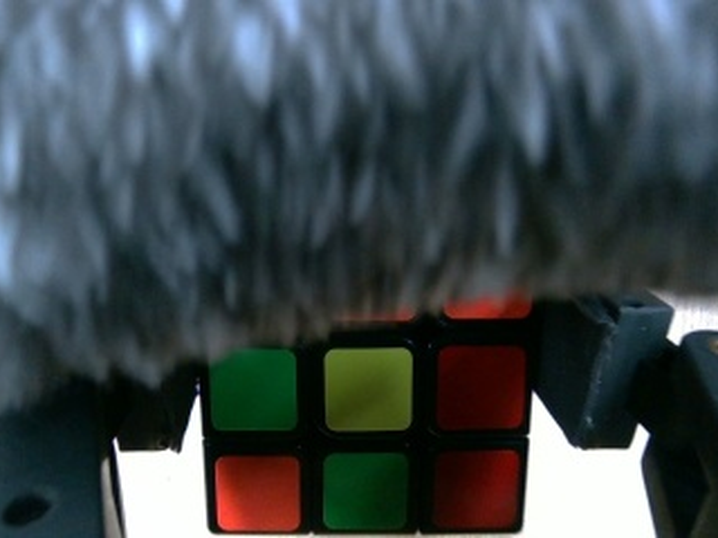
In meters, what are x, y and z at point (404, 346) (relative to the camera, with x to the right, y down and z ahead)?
(0.008, 0.013, 0.084)

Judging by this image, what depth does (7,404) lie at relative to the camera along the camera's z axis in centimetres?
6.1

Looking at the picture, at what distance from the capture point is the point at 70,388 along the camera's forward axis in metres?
0.062

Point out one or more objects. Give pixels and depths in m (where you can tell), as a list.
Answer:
- fuzzy grey cloth (297, 158)
- multicoloured puzzle cube (369, 438): 0.086 m

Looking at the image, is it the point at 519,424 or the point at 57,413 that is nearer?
the point at 57,413

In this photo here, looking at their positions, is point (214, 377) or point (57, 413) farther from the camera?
point (214, 377)

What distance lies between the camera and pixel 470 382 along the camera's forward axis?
0.086 metres

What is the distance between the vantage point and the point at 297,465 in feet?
0.282

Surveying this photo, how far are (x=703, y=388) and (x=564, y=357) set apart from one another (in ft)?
0.068

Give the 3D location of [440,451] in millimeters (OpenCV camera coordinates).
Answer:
(14, 33, 88)

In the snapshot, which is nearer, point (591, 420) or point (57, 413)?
point (57, 413)

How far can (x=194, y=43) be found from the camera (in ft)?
0.194

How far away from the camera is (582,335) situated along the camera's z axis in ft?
0.253

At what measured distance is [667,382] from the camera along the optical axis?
0.072 meters

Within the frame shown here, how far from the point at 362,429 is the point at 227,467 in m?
0.025

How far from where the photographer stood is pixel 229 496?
0.086 m

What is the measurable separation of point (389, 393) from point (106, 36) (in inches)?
2.68
